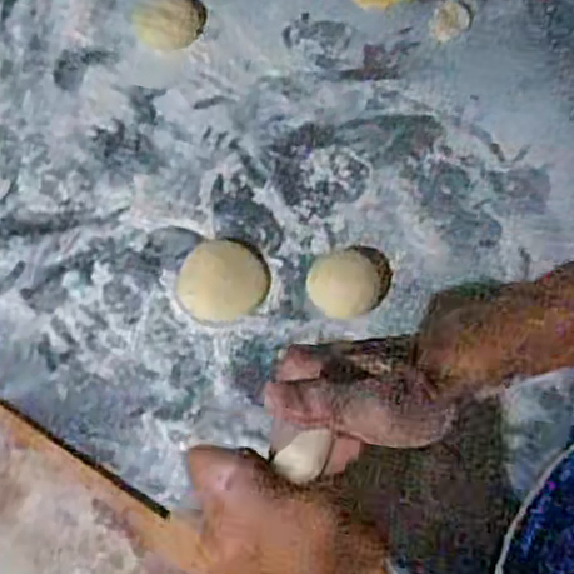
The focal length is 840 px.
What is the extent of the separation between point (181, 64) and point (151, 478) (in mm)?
341

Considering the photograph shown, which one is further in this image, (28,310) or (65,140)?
(65,140)

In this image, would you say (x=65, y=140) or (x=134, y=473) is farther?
(x=65, y=140)

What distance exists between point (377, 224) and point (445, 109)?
0.401 ft

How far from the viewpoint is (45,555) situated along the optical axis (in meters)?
0.51

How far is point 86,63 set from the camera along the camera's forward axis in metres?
0.69

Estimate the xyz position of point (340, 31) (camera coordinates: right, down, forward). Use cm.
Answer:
(4.6, -21.7, 71.0)

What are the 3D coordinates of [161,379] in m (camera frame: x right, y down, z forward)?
(-0.085, 0.063, 0.569)

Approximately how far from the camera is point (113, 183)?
631 mm

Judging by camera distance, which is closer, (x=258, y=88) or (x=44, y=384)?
(x=44, y=384)

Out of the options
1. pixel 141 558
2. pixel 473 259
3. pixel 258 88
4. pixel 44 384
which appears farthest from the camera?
pixel 258 88

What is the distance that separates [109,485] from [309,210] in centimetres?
24.6

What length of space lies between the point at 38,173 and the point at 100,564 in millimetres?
296

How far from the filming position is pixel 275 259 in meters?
0.61

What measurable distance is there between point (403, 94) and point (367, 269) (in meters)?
0.16

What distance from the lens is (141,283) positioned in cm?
59.8

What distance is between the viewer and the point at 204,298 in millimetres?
590

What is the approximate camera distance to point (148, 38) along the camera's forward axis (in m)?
0.70

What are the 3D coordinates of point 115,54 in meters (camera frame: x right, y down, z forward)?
(-0.145, -0.197, 0.697)

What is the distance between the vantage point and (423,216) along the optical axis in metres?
0.63

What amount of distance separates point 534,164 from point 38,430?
0.41m

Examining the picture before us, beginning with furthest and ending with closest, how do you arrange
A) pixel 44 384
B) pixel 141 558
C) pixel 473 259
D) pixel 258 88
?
pixel 258 88
pixel 473 259
pixel 44 384
pixel 141 558

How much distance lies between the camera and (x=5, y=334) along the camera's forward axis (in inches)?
22.61
